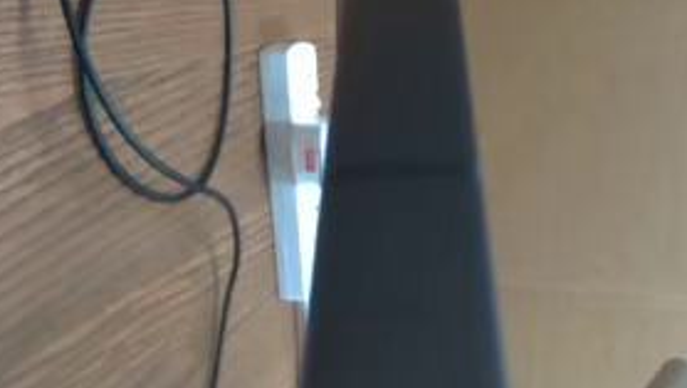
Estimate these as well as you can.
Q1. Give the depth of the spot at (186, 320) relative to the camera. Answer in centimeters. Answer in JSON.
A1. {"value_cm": 52.5}

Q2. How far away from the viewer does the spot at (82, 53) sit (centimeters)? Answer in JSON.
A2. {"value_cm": 41.3}

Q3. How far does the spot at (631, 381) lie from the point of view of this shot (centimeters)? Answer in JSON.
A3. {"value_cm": 99.6}

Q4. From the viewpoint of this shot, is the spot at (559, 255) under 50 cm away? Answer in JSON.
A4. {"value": false}

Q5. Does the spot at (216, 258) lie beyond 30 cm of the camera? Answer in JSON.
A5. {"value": true}

